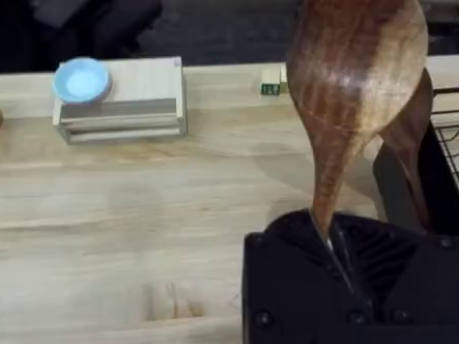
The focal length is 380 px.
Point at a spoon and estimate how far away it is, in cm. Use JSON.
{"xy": [402, 135], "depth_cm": 40.0}
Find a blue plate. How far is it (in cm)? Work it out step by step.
Pixel: (83, 74)
Opposite edges: (54, 80), (109, 80)
Span in pixels = 109 − 54 = 55 px
Real span ≈ 7.9 cm
Distance = focal length × real span / span in pixels = 380 × 7.9 / 55 = 54.6 cm
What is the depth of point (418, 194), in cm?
43.1
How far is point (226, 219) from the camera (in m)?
0.537
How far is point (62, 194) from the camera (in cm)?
54.6
